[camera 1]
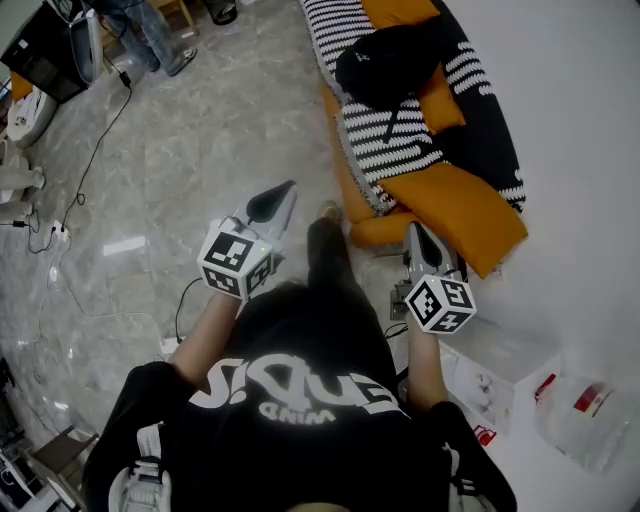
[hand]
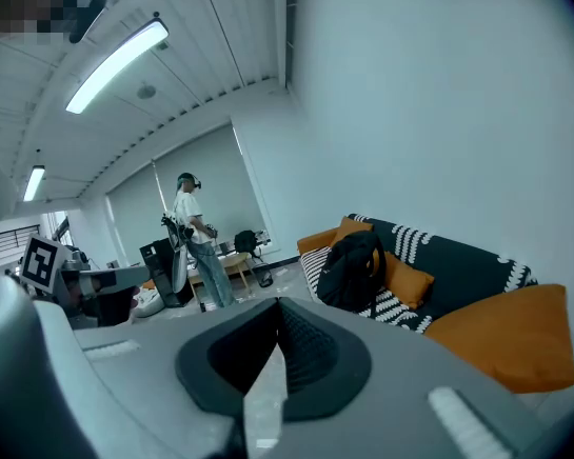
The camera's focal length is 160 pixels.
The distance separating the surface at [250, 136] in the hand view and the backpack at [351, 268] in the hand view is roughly 2.35 m.
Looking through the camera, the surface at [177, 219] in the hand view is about 1.47 m away.
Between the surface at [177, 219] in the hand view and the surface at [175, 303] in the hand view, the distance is 1.48 m.
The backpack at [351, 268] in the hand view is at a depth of 0.77 m.
